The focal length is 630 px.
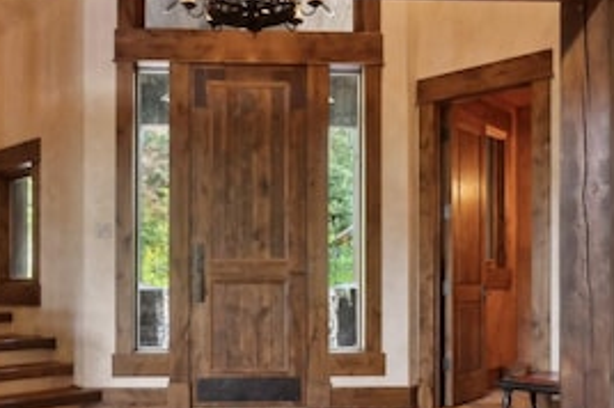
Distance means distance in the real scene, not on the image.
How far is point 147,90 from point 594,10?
3052 mm

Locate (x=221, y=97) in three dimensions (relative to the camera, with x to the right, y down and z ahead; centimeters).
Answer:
(-66, -77, 477)

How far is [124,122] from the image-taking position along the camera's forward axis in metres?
4.73

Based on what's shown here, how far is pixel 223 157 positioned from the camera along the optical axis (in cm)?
471

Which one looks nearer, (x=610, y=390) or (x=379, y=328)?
(x=610, y=390)

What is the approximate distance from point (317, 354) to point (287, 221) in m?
1.00

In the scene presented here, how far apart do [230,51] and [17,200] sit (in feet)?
8.60

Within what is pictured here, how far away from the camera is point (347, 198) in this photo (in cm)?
483

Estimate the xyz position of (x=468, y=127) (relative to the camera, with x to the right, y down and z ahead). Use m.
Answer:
(1.28, -0.59, 5.31)

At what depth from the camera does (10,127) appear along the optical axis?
5520 millimetres

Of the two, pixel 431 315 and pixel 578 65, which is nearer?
pixel 578 65

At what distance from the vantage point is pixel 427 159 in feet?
15.9

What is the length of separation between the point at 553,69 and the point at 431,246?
1.41 metres

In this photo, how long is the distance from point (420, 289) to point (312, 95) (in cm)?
165

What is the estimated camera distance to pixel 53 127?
199 inches

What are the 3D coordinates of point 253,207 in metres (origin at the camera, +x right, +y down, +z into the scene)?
(-0.42, 0.04, 4.69)

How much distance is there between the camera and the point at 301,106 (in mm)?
4815

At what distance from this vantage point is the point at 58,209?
4872 millimetres

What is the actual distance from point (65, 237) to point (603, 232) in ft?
12.2

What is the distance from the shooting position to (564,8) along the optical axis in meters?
3.22

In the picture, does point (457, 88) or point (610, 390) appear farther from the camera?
point (457, 88)

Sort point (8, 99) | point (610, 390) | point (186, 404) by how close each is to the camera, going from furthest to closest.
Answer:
point (8, 99) > point (186, 404) > point (610, 390)

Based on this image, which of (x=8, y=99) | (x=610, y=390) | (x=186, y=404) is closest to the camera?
(x=610, y=390)
